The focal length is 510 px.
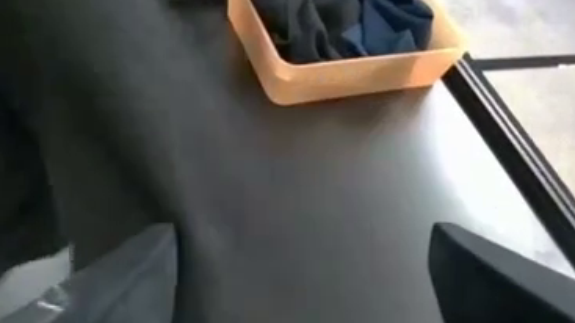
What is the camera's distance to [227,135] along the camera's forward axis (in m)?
0.525

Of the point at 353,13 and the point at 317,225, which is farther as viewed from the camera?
the point at 353,13

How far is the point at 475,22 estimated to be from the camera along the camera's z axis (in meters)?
2.411

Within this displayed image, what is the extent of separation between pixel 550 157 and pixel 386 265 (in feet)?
5.700

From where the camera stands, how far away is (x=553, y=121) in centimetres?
210.1

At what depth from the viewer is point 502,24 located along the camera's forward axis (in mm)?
2461

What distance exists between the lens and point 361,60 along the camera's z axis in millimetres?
543

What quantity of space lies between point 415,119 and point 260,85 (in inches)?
7.40

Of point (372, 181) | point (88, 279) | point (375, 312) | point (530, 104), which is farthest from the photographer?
point (530, 104)

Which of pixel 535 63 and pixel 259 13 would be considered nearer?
pixel 259 13

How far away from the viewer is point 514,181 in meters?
0.590

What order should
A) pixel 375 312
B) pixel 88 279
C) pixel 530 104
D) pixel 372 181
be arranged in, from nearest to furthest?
pixel 88 279 → pixel 375 312 → pixel 372 181 → pixel 530 104

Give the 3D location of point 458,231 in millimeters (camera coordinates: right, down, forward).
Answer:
(34, 14, 103)

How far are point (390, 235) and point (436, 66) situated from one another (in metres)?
0.229

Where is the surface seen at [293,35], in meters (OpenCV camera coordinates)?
(0.006, -0.135, 0.546)

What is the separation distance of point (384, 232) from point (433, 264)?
0.397 meters

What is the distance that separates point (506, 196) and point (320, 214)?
0.731ft

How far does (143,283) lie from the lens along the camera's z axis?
80mm

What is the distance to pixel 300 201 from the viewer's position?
0.497 m

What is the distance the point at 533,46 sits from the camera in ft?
7.903

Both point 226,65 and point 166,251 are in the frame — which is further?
point 226,65

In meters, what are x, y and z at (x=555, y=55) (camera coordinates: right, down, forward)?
(1.244, -0.493, 2.409)

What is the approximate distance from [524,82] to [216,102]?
2.005 meters
